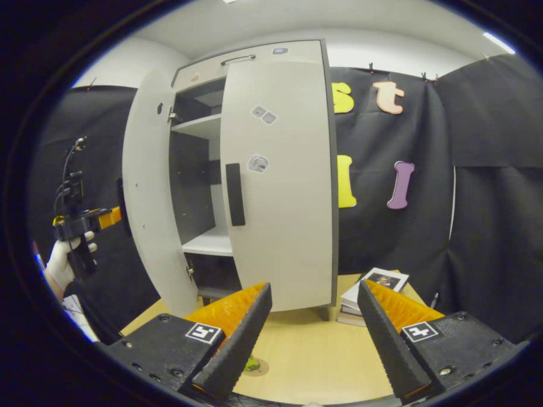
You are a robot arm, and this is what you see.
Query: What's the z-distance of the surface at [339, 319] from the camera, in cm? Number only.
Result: 56.2
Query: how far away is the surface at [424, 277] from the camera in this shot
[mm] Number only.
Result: 853
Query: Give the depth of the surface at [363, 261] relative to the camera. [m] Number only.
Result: 0.979
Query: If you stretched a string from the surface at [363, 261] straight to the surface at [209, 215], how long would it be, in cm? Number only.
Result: 89.0
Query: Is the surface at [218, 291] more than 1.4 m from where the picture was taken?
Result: no
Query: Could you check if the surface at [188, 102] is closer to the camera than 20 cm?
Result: no
